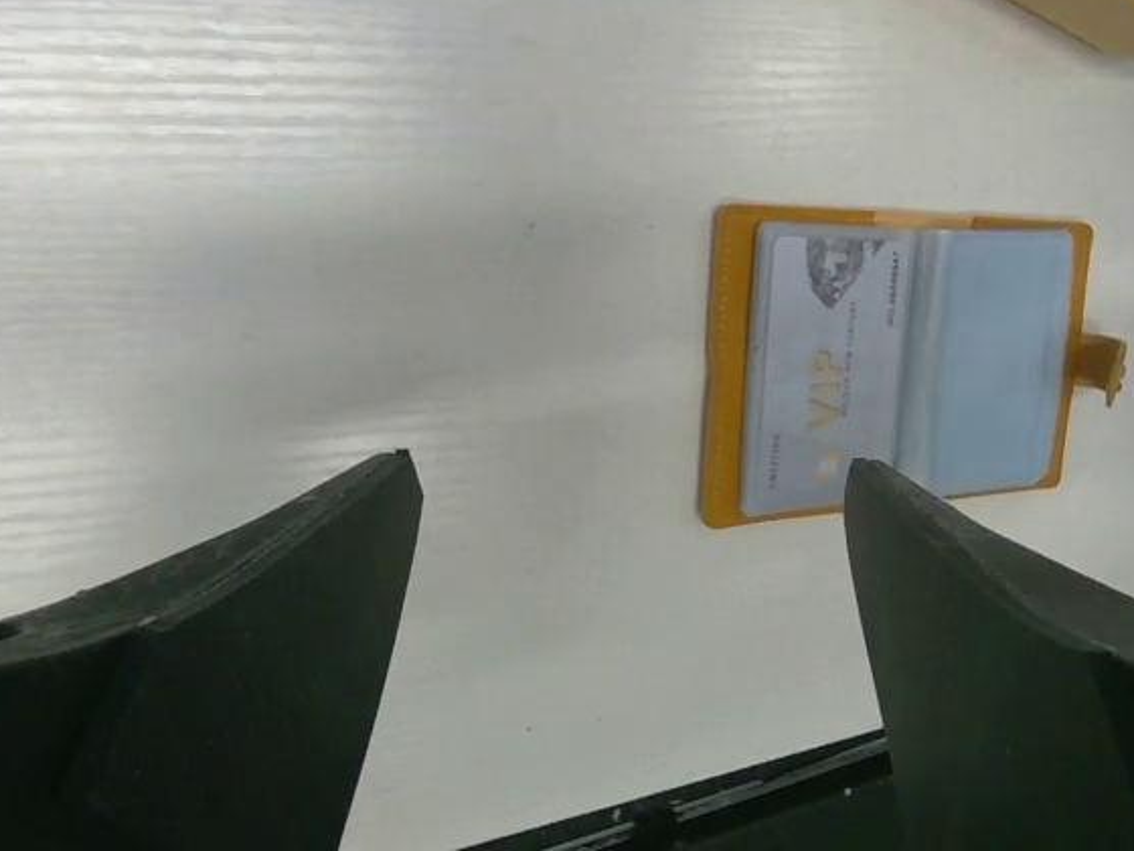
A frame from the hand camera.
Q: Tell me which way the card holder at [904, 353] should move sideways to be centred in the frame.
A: Left
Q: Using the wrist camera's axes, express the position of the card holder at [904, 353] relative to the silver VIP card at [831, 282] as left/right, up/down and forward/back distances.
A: 2.8 cm to the right, 2.2 cm down, 1.8 cm forward
